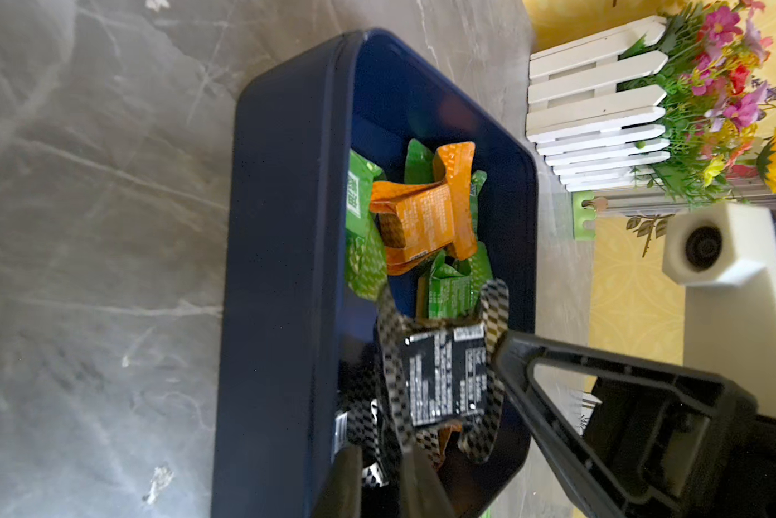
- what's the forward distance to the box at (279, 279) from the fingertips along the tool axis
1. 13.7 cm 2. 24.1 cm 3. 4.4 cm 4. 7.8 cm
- 3
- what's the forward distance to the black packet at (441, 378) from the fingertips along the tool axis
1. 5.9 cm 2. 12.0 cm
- 1
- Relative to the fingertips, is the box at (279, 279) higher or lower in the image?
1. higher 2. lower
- 1
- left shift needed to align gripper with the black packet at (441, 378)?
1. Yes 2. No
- 2
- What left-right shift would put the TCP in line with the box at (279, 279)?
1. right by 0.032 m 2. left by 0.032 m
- 2
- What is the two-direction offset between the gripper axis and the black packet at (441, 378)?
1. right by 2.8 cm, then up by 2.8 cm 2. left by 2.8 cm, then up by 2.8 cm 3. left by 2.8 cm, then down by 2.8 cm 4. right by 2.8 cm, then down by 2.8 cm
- 4
